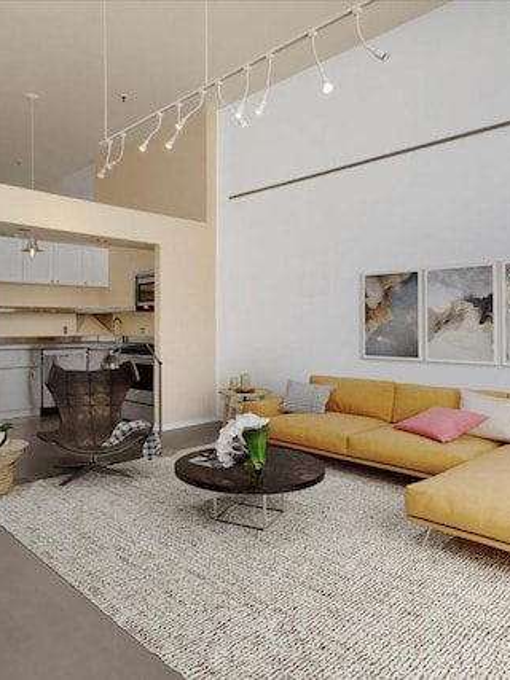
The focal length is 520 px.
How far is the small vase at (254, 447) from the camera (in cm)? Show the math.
Opposite edges: (258, 427), (258, 471)
Physical size ≈ 26.7 cm
Size in pixels = 471 - 427 = 44 px
Depth = focal length · physical size / size in pixels = 520 · 26.7 / 44 = 315.5 cm
